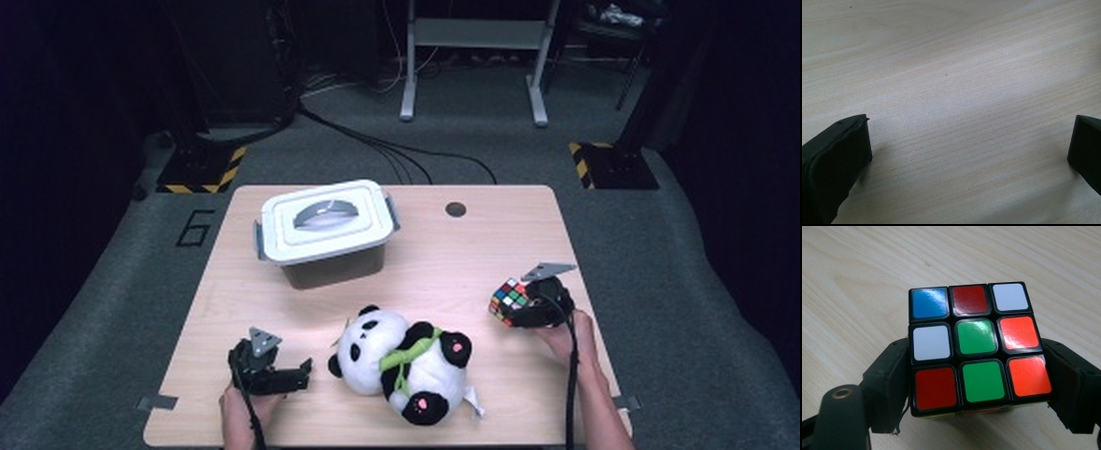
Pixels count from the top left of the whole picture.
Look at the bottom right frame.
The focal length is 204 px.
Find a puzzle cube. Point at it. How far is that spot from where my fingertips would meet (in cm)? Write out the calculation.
Where the fingertips would meet: at (972, 349), depth: about 11.2 cm
Puzzle cube: at (976, 347), depth: about 7.7 cm
Forward = object depth - fingertip depth = 7.7 - 11.2 = -3.5 cm
Right of the fingertips: about -0.1 cm
Down from the fingertips: about -0.3 cm
Total distance = sqrt(forward^2 + right^2 + down^2) = sqrt((-3.5)^2 + (-0.1)^2 + (-0.3)^2) = 3.5 cm
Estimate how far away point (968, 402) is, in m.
0.07
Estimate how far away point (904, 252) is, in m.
0.18
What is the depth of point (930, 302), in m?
0.08
